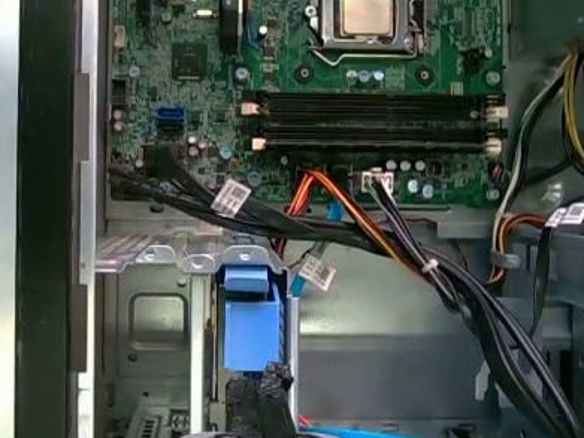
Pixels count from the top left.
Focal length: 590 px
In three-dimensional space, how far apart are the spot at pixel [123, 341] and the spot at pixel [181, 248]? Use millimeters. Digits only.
160

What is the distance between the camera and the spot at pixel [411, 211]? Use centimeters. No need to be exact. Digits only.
39

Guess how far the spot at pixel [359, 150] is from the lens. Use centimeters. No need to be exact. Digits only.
36

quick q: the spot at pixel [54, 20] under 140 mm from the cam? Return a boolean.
false

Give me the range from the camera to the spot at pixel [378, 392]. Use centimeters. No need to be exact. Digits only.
40

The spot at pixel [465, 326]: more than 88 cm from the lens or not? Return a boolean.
false

